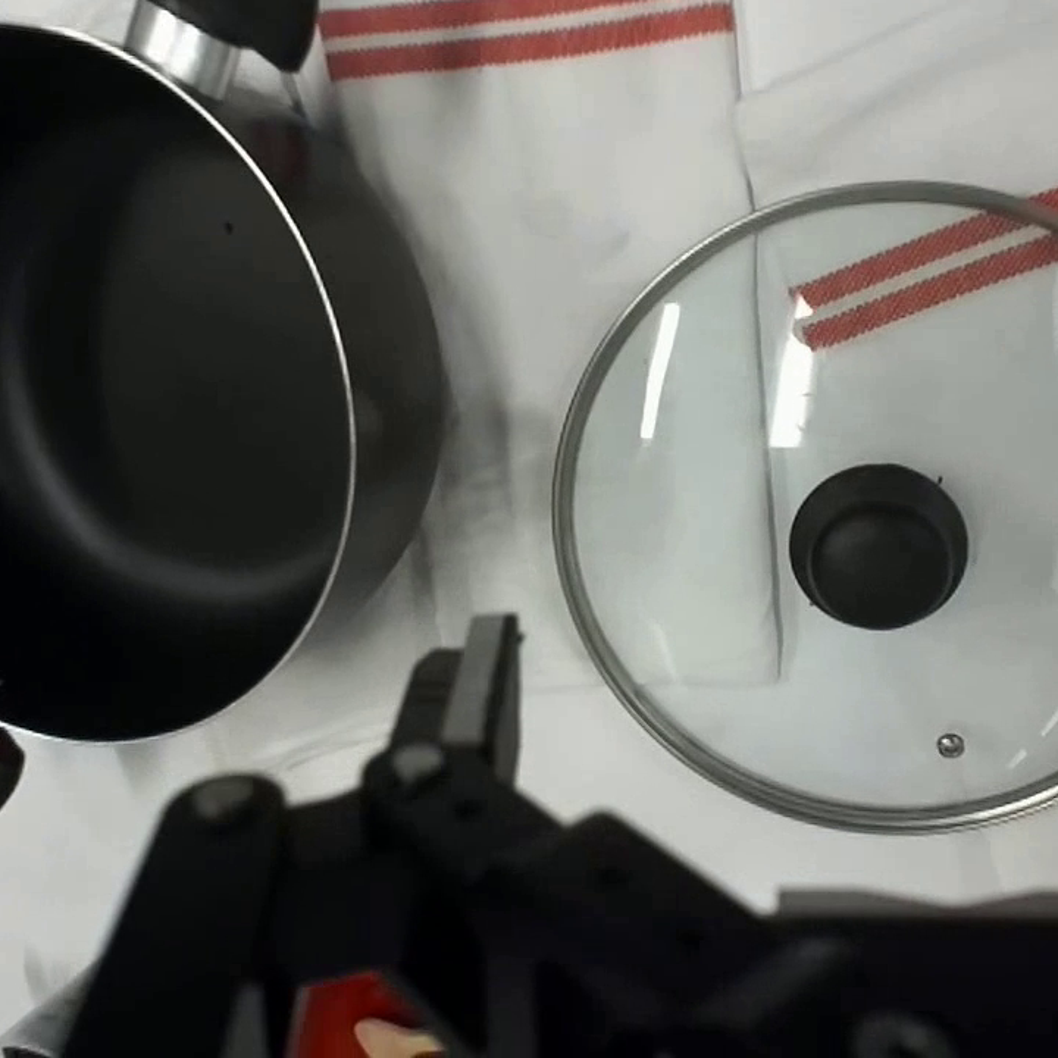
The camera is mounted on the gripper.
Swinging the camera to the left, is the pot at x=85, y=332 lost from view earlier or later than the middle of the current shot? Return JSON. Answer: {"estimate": "later"}
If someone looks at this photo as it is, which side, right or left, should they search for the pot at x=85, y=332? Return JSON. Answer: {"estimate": "left"}
